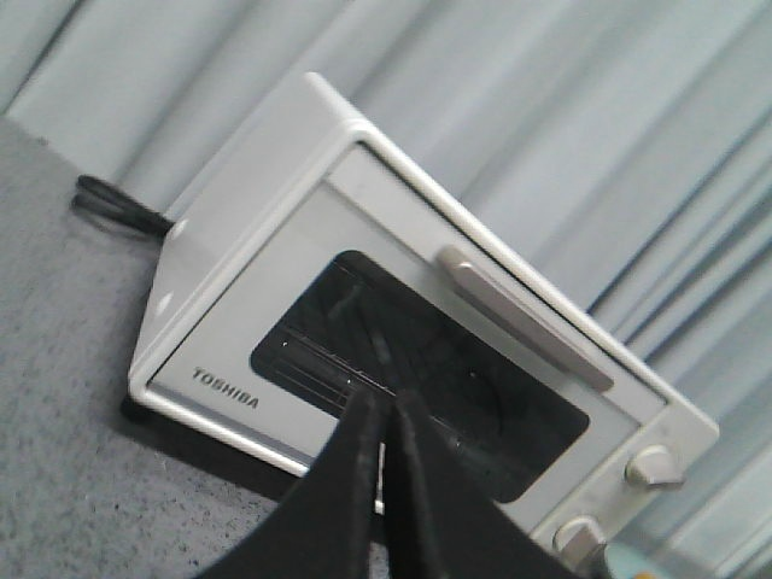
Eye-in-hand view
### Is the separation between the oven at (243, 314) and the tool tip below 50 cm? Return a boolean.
True

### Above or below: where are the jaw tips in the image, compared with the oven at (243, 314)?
Below

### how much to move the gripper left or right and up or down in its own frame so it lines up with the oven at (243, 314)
Left 7.1 cm / down 5.9 cm

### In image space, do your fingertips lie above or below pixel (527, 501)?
Above

